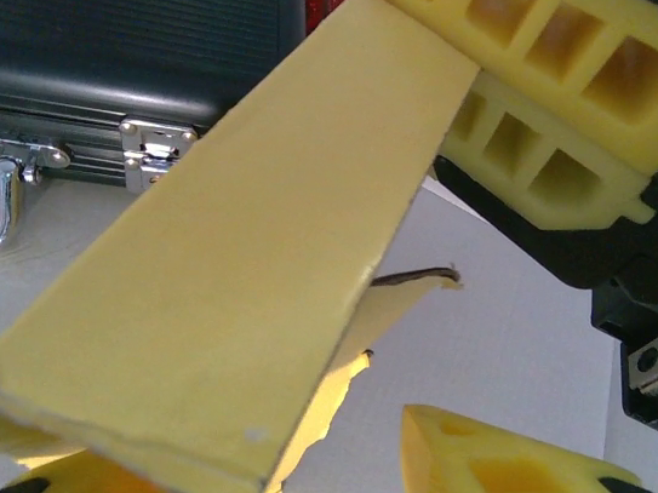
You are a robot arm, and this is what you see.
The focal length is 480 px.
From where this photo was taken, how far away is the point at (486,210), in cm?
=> Its depth is about 9.3 centimeters.
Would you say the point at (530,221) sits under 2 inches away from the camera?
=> No
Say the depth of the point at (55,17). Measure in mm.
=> 157 millimeters or so.
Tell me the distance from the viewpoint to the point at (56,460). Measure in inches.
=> Roughly 2.6 inches from the viewpoint.
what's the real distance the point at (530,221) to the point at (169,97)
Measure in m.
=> My estimate is 0.124 meters.
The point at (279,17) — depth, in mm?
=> Close to 191 millimeters.
